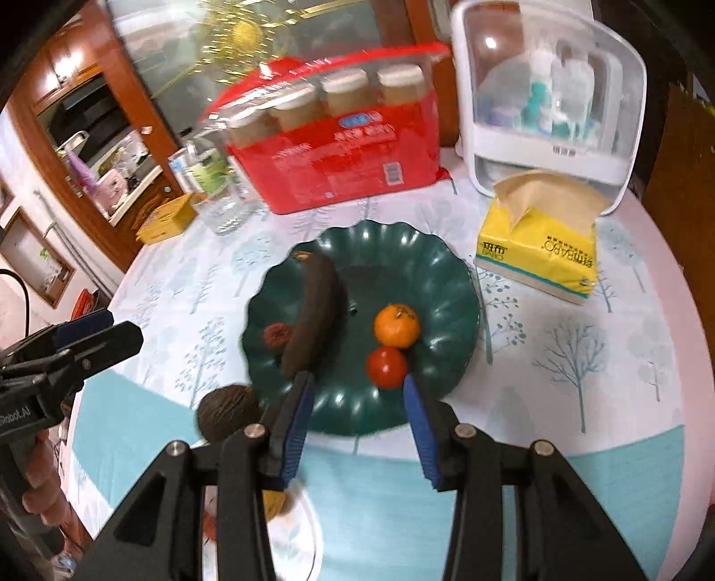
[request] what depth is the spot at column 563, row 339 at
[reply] around 21.3 cm
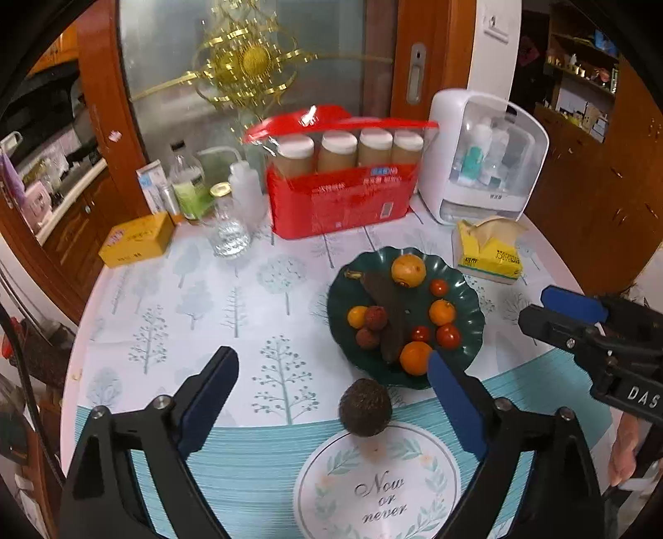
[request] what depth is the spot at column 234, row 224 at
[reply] around 43.9 cm
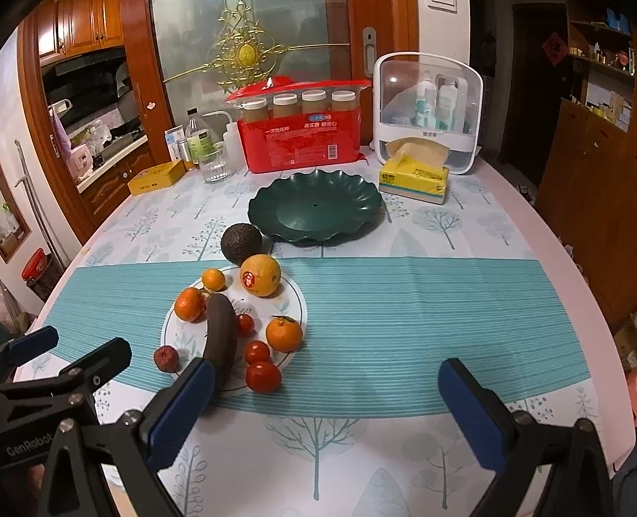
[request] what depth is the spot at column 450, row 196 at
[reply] around 51.0 cm
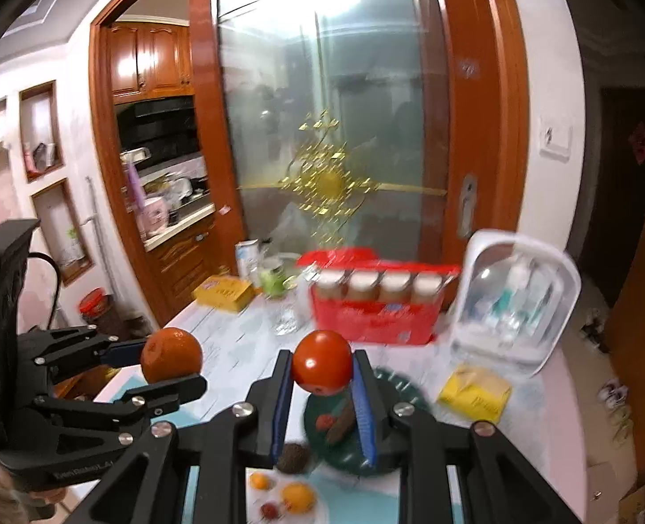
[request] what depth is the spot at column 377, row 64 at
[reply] around 52.1 cm
